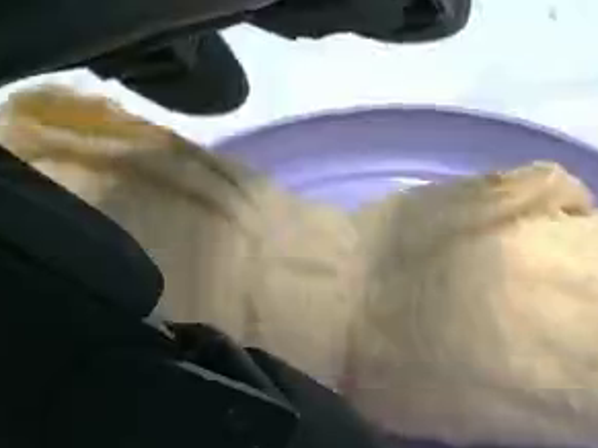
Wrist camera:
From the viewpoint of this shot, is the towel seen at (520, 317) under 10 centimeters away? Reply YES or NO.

NO

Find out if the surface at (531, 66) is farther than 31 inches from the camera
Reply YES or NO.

NO

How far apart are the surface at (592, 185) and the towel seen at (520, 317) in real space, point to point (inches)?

about 3.3 inches

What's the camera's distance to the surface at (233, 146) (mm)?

about 273 millimeters

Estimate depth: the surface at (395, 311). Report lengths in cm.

about 18.5 centimeters

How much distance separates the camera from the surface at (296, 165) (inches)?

about 10.9 inches

